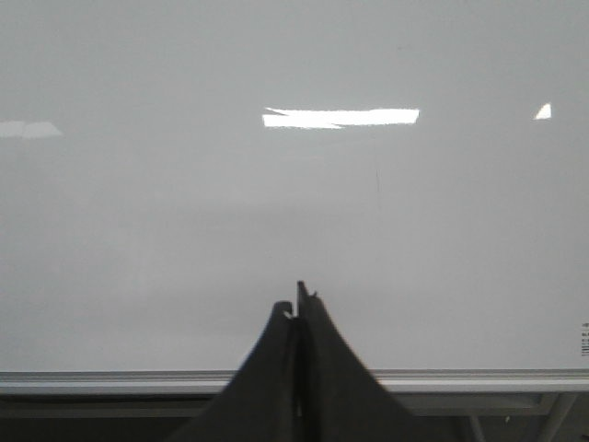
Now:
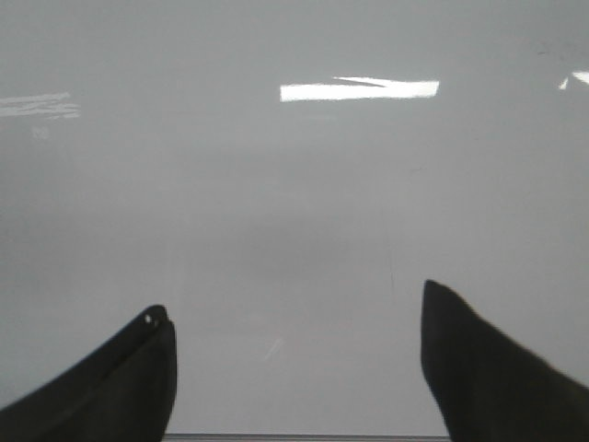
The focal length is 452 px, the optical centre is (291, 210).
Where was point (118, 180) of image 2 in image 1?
[59, 60]
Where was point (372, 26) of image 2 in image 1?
out of view
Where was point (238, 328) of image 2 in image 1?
[198, 239]
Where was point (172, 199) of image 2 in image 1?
[122, 81]
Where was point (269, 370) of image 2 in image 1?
[233, 291]
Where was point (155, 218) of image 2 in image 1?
[101, 105]
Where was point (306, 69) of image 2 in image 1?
out of view
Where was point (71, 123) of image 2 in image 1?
out of view
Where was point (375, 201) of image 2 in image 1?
[356, 83]
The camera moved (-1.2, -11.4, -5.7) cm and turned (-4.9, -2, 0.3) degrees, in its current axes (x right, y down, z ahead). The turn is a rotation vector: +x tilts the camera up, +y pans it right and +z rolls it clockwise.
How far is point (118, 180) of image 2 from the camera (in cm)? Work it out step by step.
Match in image 1: (59, 60)
Lens distortion: small
Corrected for the turn = (59, 60) rotated by (4.9, 2, -0.3) degrees = (71, 20)
Shift in y = 20 - 180 = -160 px
Pixels from centre = 20 - 210 = -190 px
Depth = (focal length * move down - pixels from centre * move ahead) / shift = (452 * (-11.4) - (-190) * (-5.7)) / (-160) = (-5152.8 - 1083) / (-160) = -6235.8 / (-160) = 39.0 cm
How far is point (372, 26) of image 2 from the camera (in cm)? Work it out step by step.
Match in image 1: out of view, so can't triangulate
Depth ≈ 35.7 cm
